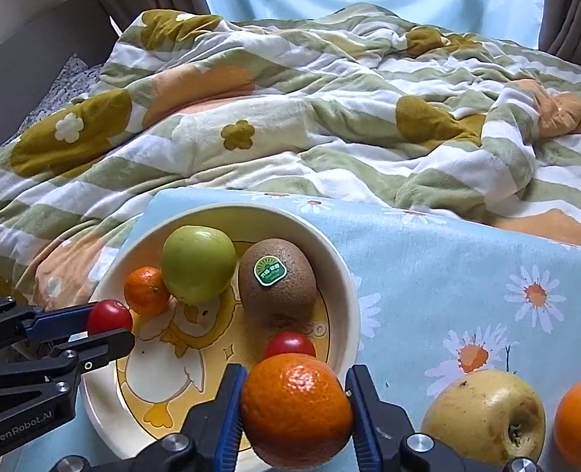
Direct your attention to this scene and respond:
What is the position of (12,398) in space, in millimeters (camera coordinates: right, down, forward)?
(-120, 63, 104)

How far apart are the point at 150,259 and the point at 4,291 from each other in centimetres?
72.1

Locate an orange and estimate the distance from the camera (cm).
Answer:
(295, 411), 8.7 cm

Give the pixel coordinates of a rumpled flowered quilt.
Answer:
[350, 112]

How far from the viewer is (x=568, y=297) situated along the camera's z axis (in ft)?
0.683

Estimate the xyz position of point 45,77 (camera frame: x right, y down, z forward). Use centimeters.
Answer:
(-87.9, -61.7, 96.9)

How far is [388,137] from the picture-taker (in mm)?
615

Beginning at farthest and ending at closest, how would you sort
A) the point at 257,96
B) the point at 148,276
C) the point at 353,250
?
1. the point at 257,96
2. the point at 353,250
3. the point at 148,276

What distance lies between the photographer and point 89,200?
657mm

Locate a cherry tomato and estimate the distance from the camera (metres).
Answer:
(289, 342), 0.197 metres

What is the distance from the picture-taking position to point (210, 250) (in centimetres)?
22.8

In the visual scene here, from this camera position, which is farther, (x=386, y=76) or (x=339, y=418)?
(x=386, y=76)

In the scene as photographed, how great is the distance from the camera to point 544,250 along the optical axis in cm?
23.8

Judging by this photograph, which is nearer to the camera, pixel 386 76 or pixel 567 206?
pixel 567 206

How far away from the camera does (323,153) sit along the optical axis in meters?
0.610

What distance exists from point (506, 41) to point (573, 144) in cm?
53.8

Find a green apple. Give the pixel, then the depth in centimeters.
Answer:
(198, 264), 22.5 centimeters

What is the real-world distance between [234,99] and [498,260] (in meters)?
0.641

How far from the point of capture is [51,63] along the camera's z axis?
0.981 m

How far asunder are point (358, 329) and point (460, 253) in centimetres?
11.6

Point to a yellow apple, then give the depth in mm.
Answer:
(486, 416), 127 mm

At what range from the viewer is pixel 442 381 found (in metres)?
0.195

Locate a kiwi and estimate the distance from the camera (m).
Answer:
[276,281], 0.211 m
